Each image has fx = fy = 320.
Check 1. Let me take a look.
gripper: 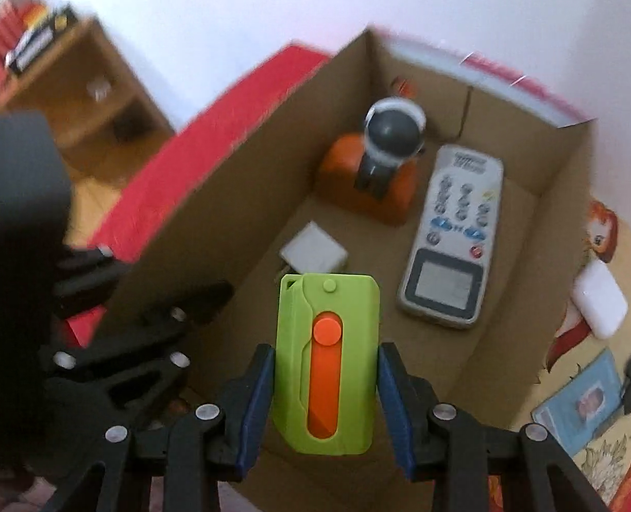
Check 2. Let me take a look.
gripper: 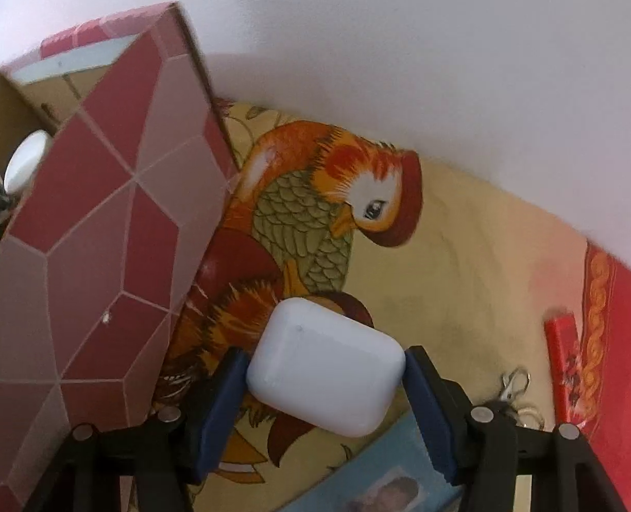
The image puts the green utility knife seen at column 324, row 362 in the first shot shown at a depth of 4 inches.
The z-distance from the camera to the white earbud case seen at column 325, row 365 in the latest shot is 4 inches.
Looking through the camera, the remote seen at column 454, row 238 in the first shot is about 8 inches away.
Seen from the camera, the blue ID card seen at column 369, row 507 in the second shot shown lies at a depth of 5 inches.
